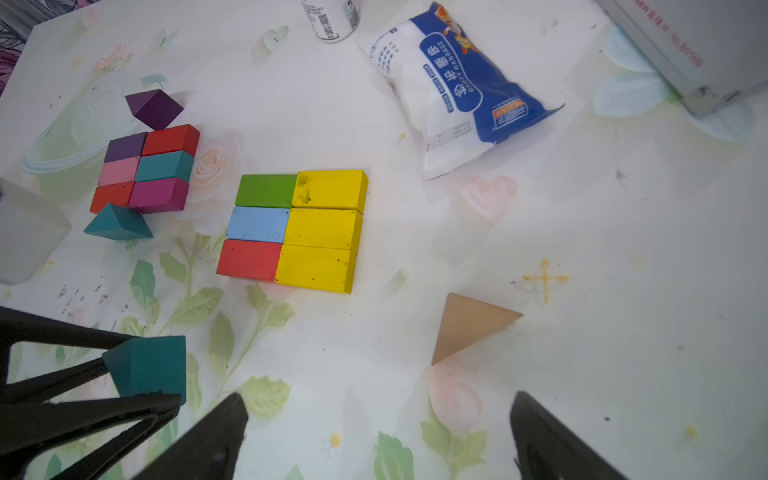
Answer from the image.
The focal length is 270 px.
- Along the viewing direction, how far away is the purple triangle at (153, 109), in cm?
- roughly 30.6 centimetres
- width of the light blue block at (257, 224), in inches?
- roughly 1.1 inches
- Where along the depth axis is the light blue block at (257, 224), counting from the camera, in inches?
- roughly 9.2 inches
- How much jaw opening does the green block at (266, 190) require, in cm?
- roughly 3.0 centimetres
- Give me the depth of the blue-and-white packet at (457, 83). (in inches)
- roughly 7.4 inches
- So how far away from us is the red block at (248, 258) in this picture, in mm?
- roughly 228 millimetres
